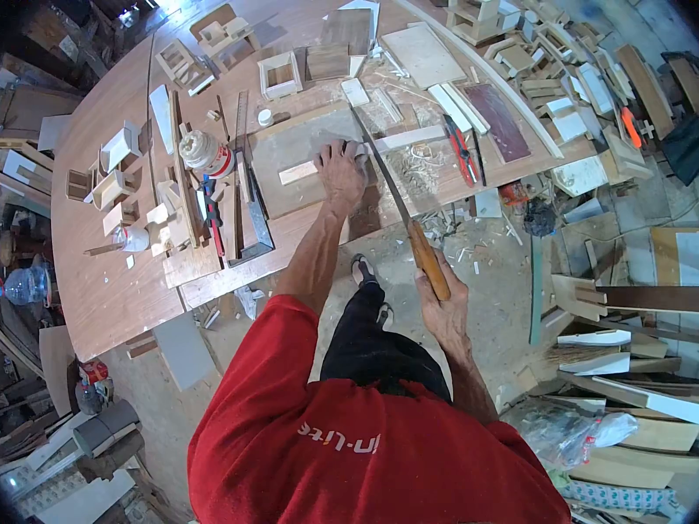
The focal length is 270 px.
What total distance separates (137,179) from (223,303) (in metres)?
0.893

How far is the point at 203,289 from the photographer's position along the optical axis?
562 millimetres

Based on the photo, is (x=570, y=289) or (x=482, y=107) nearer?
(x=482, y=107)

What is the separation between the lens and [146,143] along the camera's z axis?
58.1 cm

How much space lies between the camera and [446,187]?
52.7cm

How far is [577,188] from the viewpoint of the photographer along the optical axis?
505 mm

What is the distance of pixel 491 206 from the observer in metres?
1.186

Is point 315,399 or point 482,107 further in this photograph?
point 482,107

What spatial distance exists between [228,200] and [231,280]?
0.178 meters

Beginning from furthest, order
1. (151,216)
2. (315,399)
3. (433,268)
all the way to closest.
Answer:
(151,216), (433,268), (315,399)

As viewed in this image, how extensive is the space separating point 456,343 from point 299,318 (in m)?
0.225

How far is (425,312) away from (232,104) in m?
0.660

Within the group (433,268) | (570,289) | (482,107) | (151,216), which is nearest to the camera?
(433,268)

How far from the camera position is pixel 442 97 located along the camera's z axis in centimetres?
50.9

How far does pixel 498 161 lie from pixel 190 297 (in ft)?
2.604

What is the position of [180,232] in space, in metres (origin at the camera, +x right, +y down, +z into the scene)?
(-0.394, -0.071, 0.538)

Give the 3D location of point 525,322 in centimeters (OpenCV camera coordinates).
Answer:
(100.8, 34.1, 127.2)

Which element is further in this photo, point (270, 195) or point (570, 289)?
point (570, 289)

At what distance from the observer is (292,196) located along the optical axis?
1.736ft

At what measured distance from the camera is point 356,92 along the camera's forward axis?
0.530 metres

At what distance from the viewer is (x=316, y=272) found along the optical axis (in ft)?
1.249

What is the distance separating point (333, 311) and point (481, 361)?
2.821ft

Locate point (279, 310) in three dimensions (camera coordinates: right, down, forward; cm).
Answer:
(-8.5, 5.8, 31.7)
